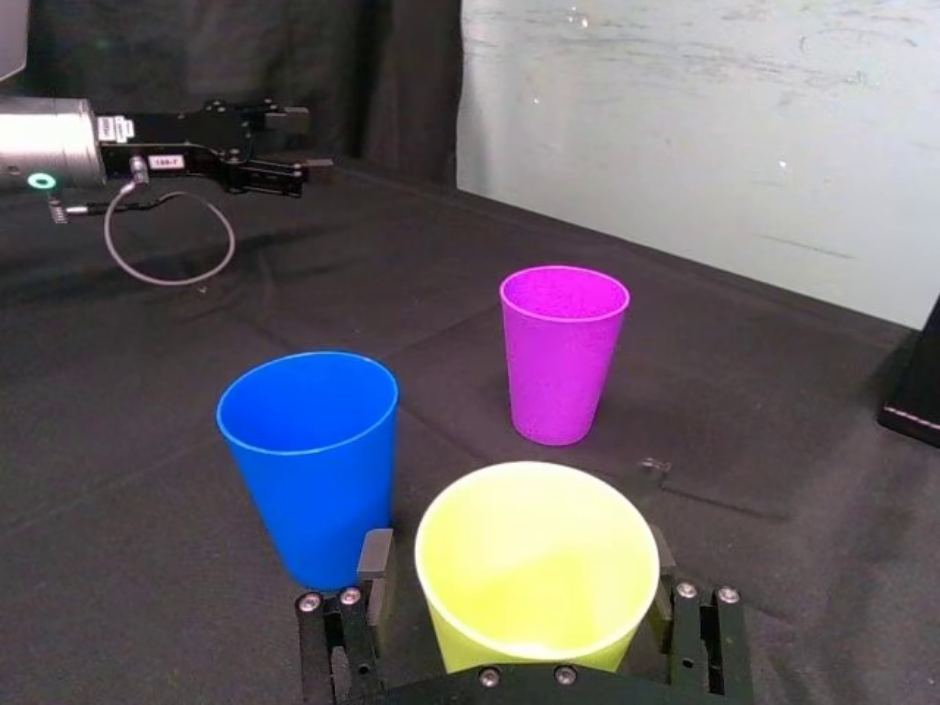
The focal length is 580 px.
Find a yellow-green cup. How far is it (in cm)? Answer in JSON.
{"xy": [536, 558], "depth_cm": 18.9}
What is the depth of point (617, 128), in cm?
82.5
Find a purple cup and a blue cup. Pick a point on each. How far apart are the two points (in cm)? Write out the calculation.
Purple cup: at (550, 334), depth ~ 26.3 cm
Blue cup: at (304, 422), depth ~ 24.5 cm
Gap in the image plane ~ 11.3 cm
Depth gap = 26.3 - 24.5 = 1.8 cm
Straight-line distance = sqrt(gap in the image plane**2 + depth gap**2) = sqrt(11.3**2 + 1.8**2) = 11.4 cm
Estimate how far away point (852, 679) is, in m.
0.20
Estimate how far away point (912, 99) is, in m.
0.57
